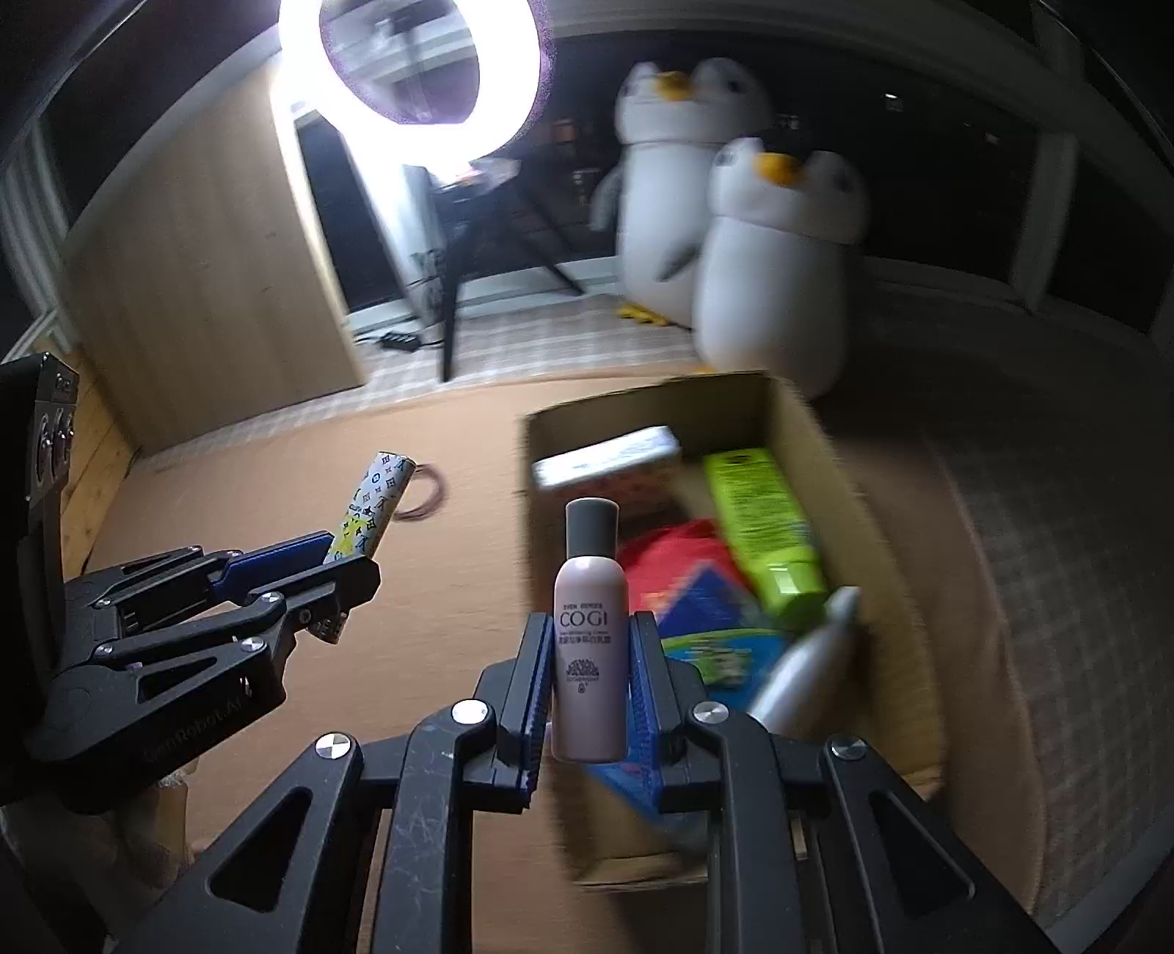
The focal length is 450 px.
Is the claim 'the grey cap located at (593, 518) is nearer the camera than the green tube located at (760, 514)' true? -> yes
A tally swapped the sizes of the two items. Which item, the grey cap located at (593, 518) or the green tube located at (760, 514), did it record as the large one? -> the grey cap
